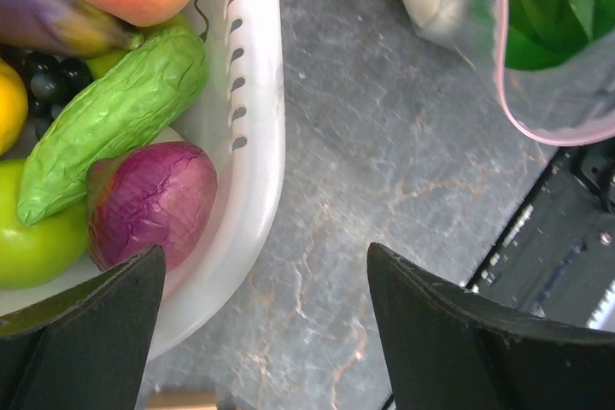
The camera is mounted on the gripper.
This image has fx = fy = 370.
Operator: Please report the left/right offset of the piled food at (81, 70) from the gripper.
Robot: left: 10.3 centimetres
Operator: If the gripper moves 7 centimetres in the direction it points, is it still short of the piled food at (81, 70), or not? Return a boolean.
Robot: true
